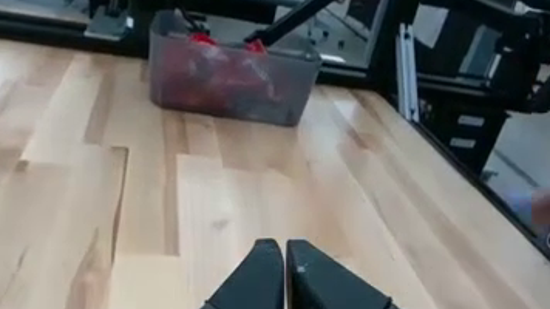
**Question:** For this image, is the camera closer to point (70,130) or not, when compared with point (286,277)? Return a boolean.
**Answer:** False

**Question:** Estimate how far from the lens point (195,269) is. Answer in mm. Leave out the unit.
**Answer:** 329

**Question:** Estimate how far from the lens point (495,303) is. Answer in mm. Leave out the unit.
**Answer:** 369

**Question:** Quick check: how far is point (286,277) from point (195,269) (mm)? Leave out the unit.
**Answer:** 250

**Question:** I want to know how far point (294,87) is from the camera. Answer in mm. Leave out the unit.
**Answer:** 571

**Question:** How much is the distance from point (70,130) to point (162,244) (mm)? Leave out the unit.
**Answer:** 187

**Question:** Camera-to-point (162,244) range (mm)? Leave out the unit.
**Answer:** 345

